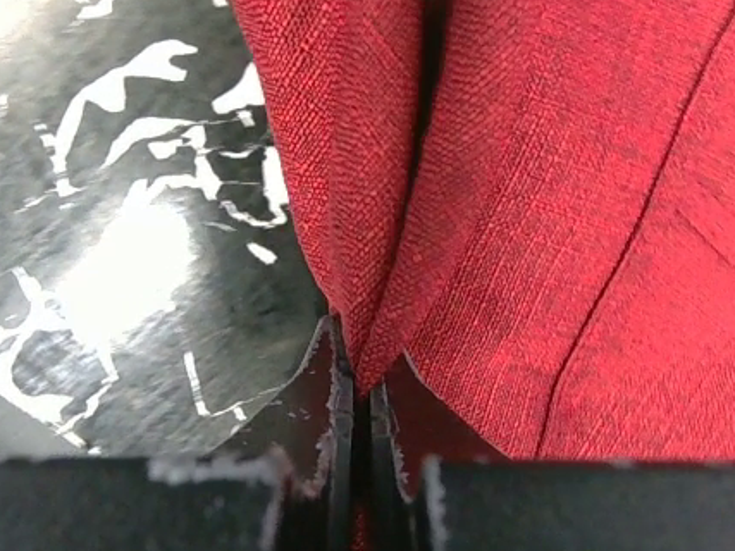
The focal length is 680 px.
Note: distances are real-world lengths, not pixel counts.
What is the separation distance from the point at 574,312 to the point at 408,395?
0.225 ft

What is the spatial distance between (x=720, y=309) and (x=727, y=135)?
0.139 ft

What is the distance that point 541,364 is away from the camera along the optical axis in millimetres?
159

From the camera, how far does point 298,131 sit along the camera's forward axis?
11.6 centimetres

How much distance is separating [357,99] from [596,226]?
0.067 metres

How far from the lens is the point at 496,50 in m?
0.120

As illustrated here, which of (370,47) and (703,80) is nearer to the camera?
(370,47)

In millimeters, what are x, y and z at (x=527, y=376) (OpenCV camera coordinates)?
(38, 24, 159)

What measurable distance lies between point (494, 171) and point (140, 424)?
100mm

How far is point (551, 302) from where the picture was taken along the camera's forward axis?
6.03 inches

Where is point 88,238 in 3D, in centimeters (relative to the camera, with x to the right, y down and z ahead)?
(-5.9, -0.8, 14.2)

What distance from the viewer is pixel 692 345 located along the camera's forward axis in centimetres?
16.5

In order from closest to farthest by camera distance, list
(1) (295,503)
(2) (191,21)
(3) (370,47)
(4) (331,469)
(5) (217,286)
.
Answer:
(1) (295,503)
(4) (331,469)
(3) (370,47)
(2) (191,21)
(5) (217,286)

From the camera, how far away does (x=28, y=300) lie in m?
0.145

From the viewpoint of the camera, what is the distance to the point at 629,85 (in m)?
0.141

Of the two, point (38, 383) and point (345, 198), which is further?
point (38, 383)

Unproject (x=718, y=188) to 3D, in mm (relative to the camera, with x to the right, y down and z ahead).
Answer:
(81, -20, 153)

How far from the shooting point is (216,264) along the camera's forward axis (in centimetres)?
14.9

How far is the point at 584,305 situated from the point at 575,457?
4.0 centimetres

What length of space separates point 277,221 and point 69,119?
0.047 metres

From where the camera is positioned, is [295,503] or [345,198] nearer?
[295,503]

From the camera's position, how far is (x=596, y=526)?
3.2 centimetres

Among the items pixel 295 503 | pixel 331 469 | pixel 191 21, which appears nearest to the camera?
pixel 295 503
